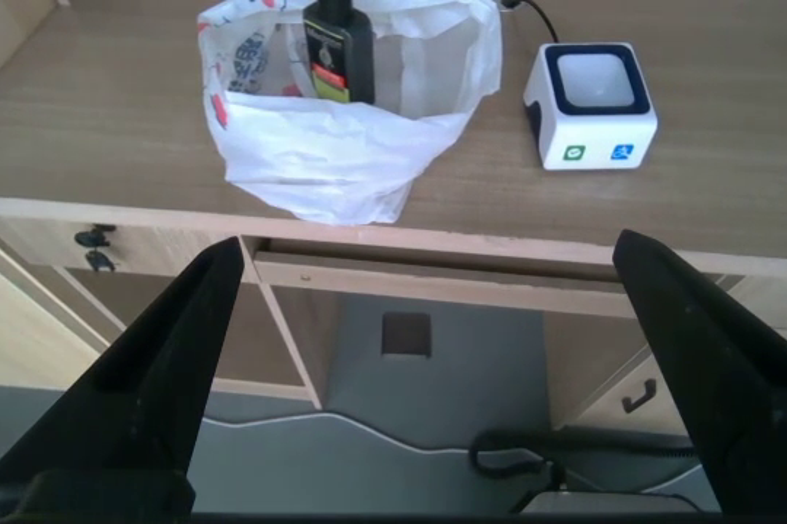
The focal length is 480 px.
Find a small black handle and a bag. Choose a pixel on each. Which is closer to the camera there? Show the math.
Small black handle: at (630, 405), depth ~ 80.1 cm
Bag: at (328, 157), depth ~ 38.2 cm
Depths: 38.2 < 80.1
Closer: bag
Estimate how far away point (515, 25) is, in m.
0.608
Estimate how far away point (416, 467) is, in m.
0.981
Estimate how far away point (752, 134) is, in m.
0.497
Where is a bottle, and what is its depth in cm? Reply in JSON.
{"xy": [338, 26], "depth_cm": 42.0}
